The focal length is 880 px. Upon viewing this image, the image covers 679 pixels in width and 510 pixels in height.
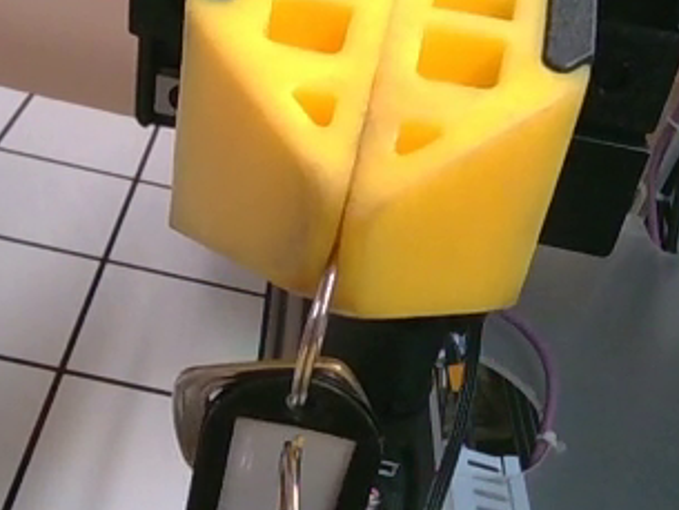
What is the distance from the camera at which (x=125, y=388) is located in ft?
1.421

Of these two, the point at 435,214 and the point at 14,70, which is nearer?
the point at 435,214

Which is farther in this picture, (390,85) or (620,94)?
(620,94)

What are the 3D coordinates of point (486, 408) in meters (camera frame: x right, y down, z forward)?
(0.082, 0.086, 0.502)

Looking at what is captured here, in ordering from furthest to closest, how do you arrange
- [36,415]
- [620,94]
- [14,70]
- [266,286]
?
[14,70]
[266,286]
[36,415]
[620,94]

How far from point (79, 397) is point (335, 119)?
358 millimetres

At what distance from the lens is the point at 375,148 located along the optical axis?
0.311 feet

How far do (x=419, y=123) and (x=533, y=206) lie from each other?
20 millimetres

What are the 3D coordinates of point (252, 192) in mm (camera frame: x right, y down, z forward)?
(-10, -7, 100)

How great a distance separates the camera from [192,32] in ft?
0.342

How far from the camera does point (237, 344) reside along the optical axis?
48.6cm

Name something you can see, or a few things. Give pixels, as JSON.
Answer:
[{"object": "keyring", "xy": [315, 337]}]

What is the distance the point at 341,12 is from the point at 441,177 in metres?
0.027

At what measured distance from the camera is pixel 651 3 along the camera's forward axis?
0.160 m

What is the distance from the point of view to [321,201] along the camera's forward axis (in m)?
0.091

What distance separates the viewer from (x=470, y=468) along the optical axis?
17.98 inches

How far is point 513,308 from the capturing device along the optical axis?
0.588 m

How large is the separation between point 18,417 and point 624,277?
0.449 meters
